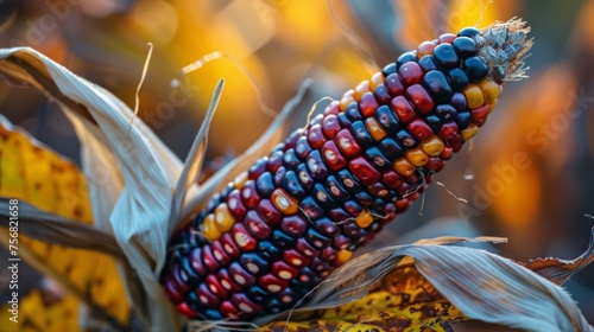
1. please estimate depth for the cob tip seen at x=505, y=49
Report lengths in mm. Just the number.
361
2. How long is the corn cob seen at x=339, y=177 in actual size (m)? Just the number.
0.170
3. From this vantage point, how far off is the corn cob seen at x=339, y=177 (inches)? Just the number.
14.8
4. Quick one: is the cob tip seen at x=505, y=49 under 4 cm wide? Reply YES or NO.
YES
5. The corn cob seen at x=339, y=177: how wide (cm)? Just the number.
4.8
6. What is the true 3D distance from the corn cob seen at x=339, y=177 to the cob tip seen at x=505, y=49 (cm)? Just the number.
7.7
